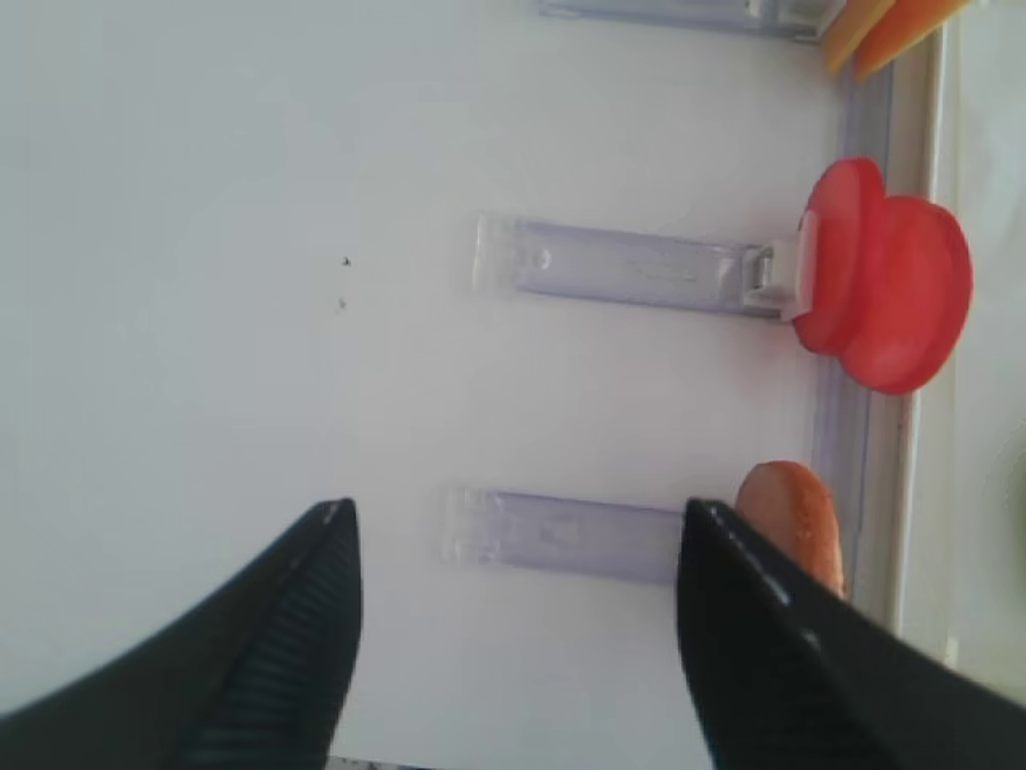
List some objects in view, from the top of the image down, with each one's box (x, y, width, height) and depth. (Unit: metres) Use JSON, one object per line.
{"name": "red plastic object", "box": [794, 157, 91, 199], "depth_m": 0.303}
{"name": "red plastic object", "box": [840, 197, 133, 198], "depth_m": 0.299}
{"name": "clear plastic rail", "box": [475, 215, 306, 103], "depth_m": 0.374}
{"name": "orange-brown oval object", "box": [736, 462, 109, 135], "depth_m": 0.288}
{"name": "clear plastic rail", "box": [444, 489, 239, 97], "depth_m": 0.361}

